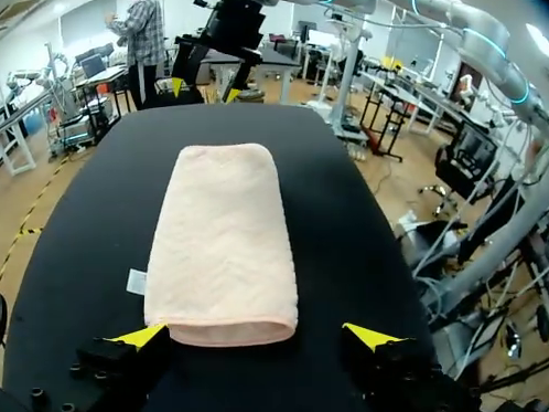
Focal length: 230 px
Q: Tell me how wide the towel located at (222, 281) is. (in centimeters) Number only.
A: 17.5
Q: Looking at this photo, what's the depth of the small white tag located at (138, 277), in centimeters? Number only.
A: 26.4
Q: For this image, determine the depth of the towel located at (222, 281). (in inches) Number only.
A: 9.9
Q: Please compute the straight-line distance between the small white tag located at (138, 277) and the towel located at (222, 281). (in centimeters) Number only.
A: 10.9
